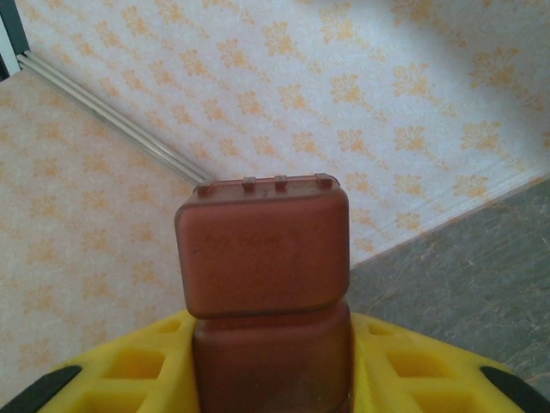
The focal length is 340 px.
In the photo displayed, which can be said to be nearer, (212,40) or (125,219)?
(212,40)

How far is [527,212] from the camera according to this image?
1.433 feet

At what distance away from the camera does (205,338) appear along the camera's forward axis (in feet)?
0.252

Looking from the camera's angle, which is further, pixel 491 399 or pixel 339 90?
pixel 339 90

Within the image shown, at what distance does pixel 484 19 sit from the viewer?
1.200 ft

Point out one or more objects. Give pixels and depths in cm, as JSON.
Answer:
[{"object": "containers", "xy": [262, 258], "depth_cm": 7.4}]

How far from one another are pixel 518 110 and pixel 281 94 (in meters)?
0.338

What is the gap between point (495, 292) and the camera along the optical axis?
0.405 metres

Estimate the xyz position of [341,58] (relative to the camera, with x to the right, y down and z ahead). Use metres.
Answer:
(0.089, -0.206, 0.473)

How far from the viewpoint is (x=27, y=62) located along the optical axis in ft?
2.574

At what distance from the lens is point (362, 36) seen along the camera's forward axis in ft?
1.439

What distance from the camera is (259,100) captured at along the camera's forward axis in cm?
59.7

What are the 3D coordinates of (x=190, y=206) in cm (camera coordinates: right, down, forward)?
(-1.9, 0.1, 7.4)

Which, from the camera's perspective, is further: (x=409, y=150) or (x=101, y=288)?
(x=101, y=288)

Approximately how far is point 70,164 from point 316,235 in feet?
2.730

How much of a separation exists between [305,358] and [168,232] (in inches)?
29.10

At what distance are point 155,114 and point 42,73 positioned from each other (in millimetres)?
300

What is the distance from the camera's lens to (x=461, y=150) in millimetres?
488
